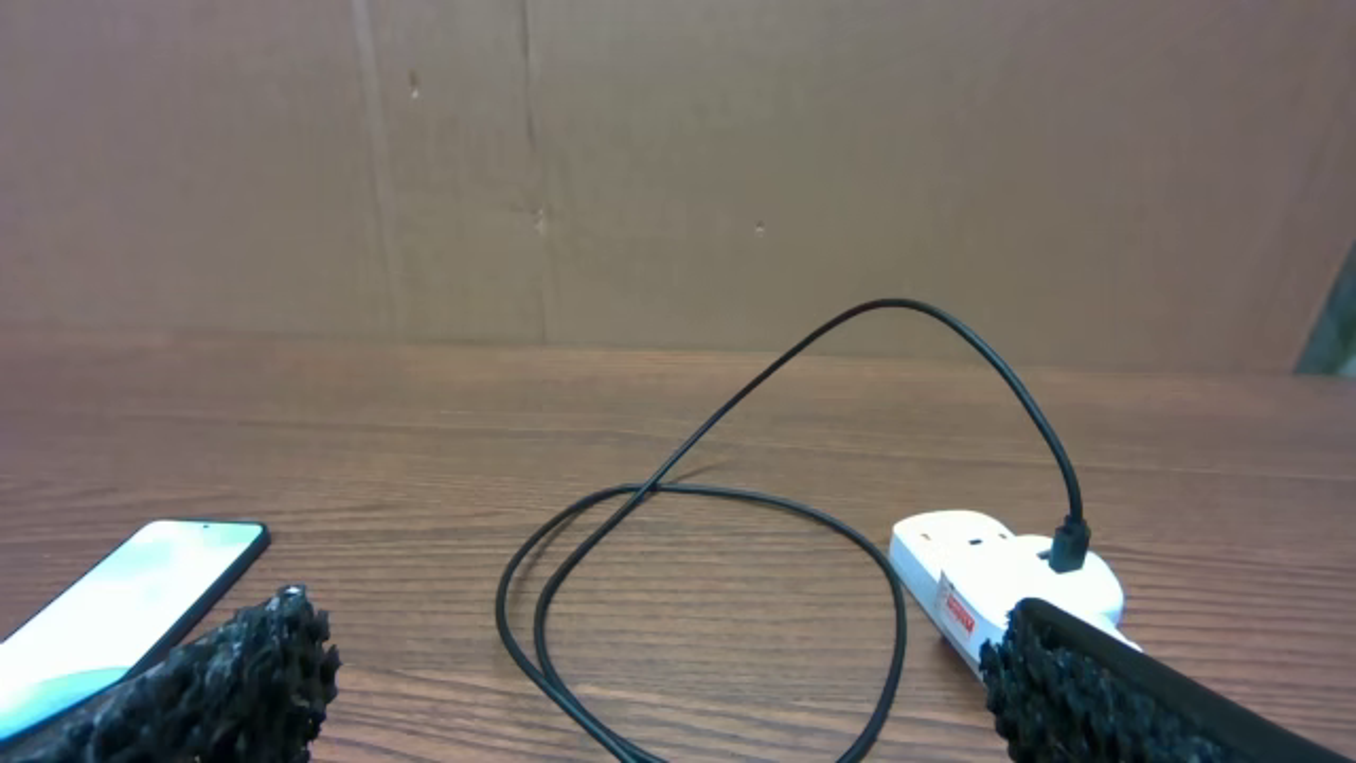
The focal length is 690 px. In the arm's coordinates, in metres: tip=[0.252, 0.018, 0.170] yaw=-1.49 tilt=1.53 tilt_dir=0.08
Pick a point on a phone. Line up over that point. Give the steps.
Phone: at (100, 634)
Where the gripper would land: below the picture
Gap right in the picture ≈ -0.270 m
Gap up in the picture ≈ 0.161 m
Picture right, in the arm's axes = (cos(yaw), sin(yaw)) = (cos(-1.49), sin(-1.49)) = (0.081, -0.997)
Picture up, in the arm's axes = (-sin(yaw), cos(yaw)) = (0.997, 0.081)
Move = gap right × picture right + gap up × picture up = -0.270 × (0.081, -0.997) + 0.161 × (0.997, 0.081) = (0.139, 0.282) m
Target = tip + move = (0.252, 0.018) + (0.139, 0.282) = (0.391, 0.300) m
Distance to move = √(0.139² + 0.282²) = 0.314 m
Lined up already (within 0.02 m)? 0.314 ≥ 0.02, so no
